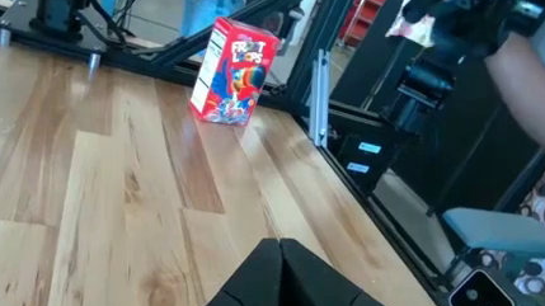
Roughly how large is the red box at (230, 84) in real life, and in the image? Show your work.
Physical size ≈ 12.2 cm
Edge pixels: (218, 122), (249, 25)
Apparent size = √((249 - 218)² + (122 - 25)²) = 102 px
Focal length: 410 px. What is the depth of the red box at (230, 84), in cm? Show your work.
Depth = focal length · physical size / apparent size = 410 · 12.2 / 102 = 49.0 cm
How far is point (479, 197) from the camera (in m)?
2.229
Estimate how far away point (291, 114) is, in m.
0.673
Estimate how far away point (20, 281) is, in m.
0.234
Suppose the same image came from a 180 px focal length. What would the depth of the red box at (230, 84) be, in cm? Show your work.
Depth = focal length · physical size / apparent size = 180 · 12.2 / 102 = 21.5 cm
